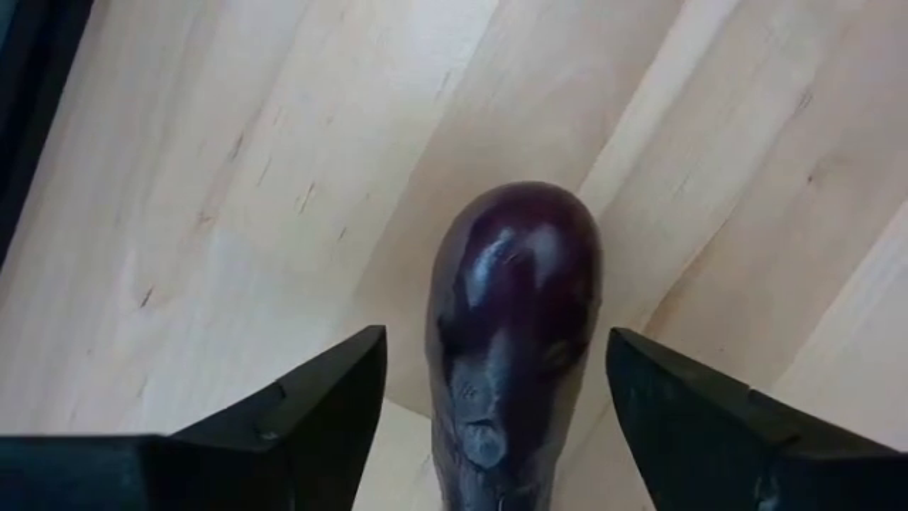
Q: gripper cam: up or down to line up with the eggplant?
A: up
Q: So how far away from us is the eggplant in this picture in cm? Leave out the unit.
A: 9.9
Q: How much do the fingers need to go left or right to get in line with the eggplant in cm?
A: 0.3 to the right
